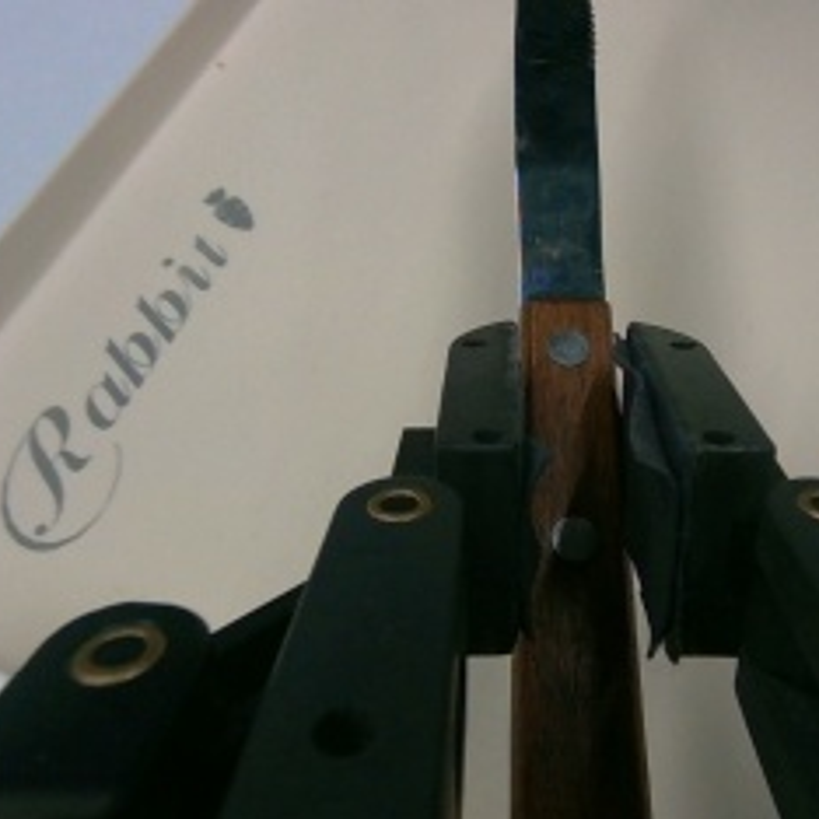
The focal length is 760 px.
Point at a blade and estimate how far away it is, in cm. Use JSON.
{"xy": [575, 211], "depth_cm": 11.4}
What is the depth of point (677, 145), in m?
0.188
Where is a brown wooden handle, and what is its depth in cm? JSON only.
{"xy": [579, 789], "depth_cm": 8.2}
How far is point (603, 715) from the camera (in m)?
0.085
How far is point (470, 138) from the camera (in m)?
0.201
